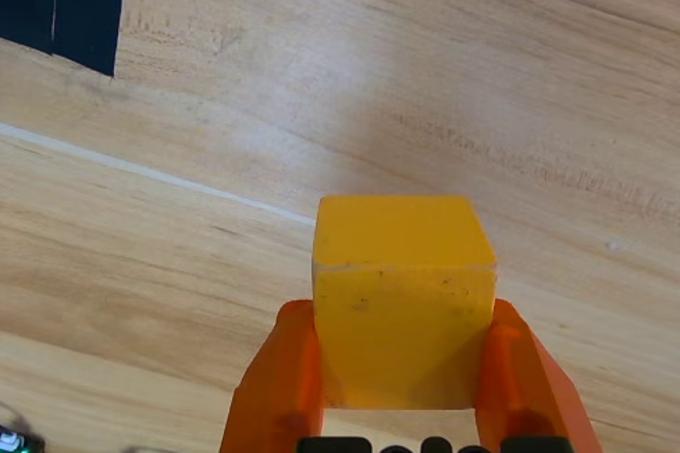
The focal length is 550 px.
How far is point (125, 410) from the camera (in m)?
0.250
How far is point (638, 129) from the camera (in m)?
0.185
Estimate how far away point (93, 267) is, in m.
0.214
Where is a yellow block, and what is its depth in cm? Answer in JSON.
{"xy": [403, 263], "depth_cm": 12.1}
